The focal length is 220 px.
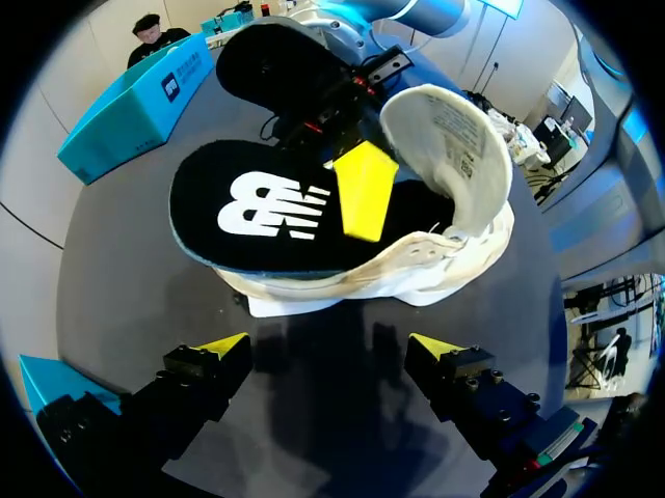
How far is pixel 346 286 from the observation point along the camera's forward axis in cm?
11.4

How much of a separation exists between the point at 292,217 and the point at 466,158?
85mm

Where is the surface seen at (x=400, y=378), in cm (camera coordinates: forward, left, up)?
(17.5, -6.6, -11.6)

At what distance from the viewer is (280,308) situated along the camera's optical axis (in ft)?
0.587

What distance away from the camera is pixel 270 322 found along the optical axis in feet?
0.623

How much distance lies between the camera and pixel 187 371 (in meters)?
0.055

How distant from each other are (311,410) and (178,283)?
188mm

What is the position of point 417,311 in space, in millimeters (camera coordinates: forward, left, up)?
(196, -84, -56)

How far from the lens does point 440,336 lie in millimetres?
188

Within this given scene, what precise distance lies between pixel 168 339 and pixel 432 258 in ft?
0.837

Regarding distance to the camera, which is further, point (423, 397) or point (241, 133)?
point (241, 133)

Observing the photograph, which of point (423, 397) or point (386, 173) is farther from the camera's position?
point (423, 397)

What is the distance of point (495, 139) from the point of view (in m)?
0.052

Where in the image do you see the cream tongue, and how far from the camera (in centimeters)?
(449, 129), 7.8 centimeters

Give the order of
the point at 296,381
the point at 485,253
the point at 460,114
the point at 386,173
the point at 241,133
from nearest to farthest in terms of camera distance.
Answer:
the point at 460,114
the point at 386,173
the point at 485,253
the point at 296,381
the point at 241,133

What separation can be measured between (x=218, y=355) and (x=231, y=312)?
13.3cm

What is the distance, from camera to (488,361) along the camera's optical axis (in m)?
0.067

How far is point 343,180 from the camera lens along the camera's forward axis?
0.300 ft
